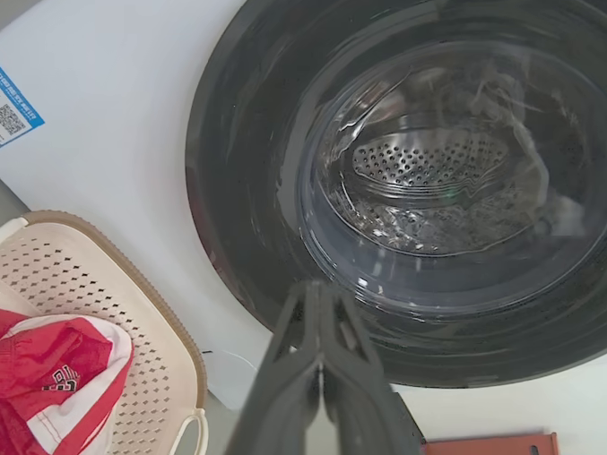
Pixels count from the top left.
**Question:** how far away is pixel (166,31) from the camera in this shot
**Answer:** About 37.4 centimeters.

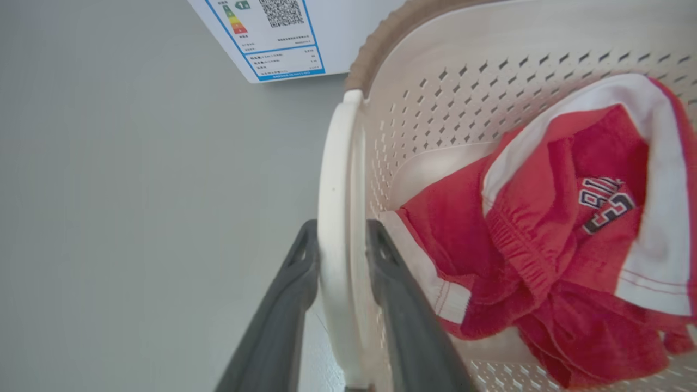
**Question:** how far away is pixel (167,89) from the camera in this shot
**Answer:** About 33.0 centimeters.

